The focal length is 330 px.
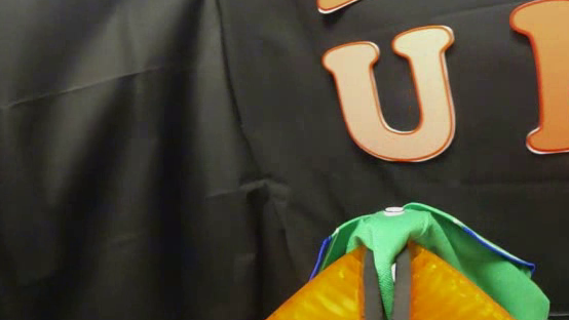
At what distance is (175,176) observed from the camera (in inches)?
34.04

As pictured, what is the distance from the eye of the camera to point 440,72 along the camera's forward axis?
0.578m

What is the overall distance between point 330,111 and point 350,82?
0.109 meters

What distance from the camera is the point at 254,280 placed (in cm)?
94.9

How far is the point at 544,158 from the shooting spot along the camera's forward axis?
1.593ft

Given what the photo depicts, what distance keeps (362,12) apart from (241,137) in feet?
1.752

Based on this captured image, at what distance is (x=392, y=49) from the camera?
2.098 ft

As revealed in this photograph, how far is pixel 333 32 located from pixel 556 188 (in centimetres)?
65.0

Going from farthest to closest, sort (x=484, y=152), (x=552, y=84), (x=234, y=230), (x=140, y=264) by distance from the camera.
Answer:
(x=234, y=230) → (x=140, y=264) → (x=484, y=152) → (x=552, y=84)

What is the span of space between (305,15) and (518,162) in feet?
2.144

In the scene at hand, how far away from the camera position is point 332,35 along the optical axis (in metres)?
0.740

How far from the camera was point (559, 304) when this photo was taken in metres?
0.544

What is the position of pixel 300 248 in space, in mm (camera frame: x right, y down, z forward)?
(31, 298, 942)

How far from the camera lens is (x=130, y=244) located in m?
0.765

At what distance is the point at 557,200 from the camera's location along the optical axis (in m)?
0.491

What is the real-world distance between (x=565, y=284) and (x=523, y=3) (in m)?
0.747

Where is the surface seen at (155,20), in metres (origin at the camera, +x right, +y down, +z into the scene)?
(-0.399, -0.415, 0.812)

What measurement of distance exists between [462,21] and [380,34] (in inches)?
7.46

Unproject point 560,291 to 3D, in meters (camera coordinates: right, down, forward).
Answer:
(0.607, 0.425, 0.535)

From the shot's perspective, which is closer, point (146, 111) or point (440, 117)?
point (440, 117)

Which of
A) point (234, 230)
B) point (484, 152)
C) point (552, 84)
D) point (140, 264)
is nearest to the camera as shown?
point (552, 84)

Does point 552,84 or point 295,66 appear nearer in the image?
point 552,84

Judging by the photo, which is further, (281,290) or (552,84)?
(281,290)
